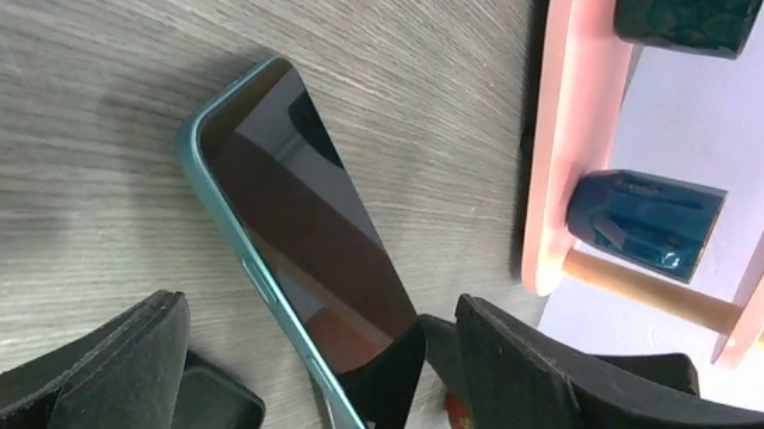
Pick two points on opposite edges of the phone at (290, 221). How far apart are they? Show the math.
Real size ≈ 11.3 cm
Edge pixels: (225, 90), (369, 378)
Apparent size = √((369 - 225)² + (378 - 90)²) = 322 px
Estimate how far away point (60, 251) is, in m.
0.16
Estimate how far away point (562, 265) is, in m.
0.58
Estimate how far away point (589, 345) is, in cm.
73.9
